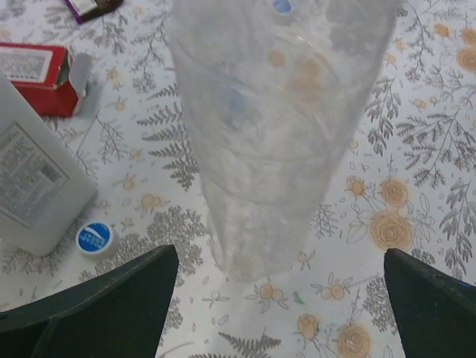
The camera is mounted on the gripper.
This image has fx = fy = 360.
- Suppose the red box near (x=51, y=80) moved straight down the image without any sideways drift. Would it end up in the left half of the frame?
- yes
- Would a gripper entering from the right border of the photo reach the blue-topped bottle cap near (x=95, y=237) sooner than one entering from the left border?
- no
